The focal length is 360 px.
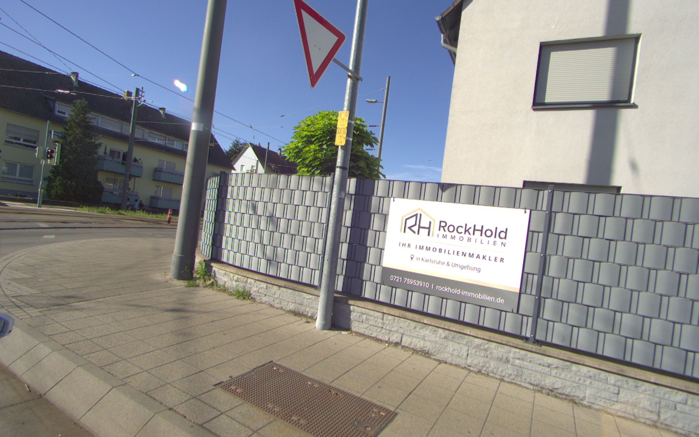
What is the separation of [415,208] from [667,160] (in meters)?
6.01

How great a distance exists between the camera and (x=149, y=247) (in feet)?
30.7

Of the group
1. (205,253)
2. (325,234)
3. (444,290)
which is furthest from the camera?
(205,253)

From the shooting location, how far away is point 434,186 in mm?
4047

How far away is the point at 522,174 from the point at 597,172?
1366 millimetres

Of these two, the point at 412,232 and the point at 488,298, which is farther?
the point at 412,232

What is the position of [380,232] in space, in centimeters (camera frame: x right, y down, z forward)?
(36, 5, 432)

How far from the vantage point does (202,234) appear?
7.38 meters

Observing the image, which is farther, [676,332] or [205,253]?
[205,253]

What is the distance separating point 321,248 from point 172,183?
4017cm

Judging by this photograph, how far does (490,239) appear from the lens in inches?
146

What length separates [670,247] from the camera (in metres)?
3.03

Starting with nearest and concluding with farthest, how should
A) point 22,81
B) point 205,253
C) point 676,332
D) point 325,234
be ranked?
point 676,332 → point 325,234 → point 205,253 → point 22,81

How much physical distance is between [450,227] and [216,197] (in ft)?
13.7

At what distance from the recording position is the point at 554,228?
135 inches

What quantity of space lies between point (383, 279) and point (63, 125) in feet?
122

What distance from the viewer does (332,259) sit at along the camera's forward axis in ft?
14.3

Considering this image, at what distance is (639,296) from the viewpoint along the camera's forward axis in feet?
10.2

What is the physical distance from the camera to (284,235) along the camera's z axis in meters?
5.04

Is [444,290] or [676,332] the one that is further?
[444,290]

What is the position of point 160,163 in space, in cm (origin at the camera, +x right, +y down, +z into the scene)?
(-2096, -687, 3958)

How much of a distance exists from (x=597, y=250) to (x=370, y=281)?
7.60 ft

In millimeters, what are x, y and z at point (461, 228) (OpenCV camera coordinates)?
(1181, 0, 3827)
